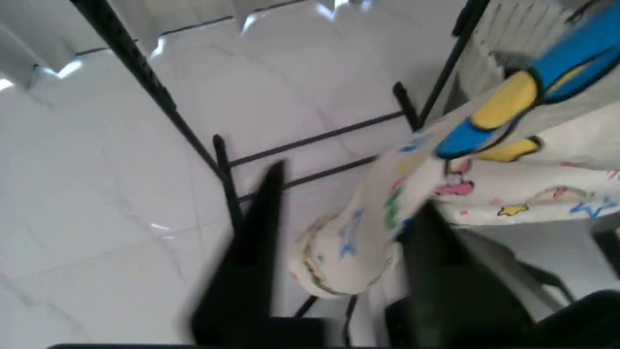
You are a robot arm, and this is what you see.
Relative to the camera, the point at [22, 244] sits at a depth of 1.03 m.
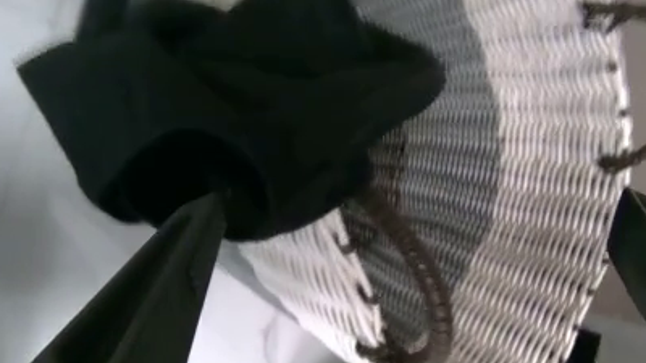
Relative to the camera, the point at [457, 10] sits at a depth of 0.51 m.
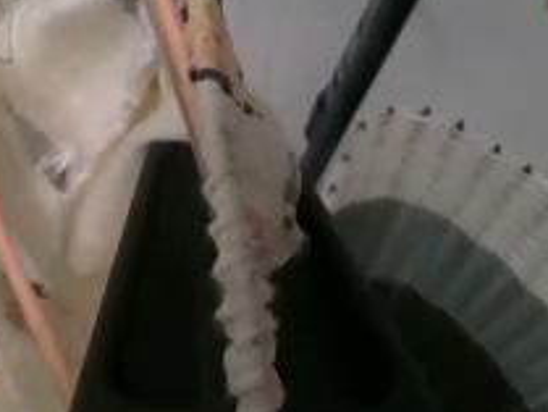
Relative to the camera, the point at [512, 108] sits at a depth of 1.41 m.
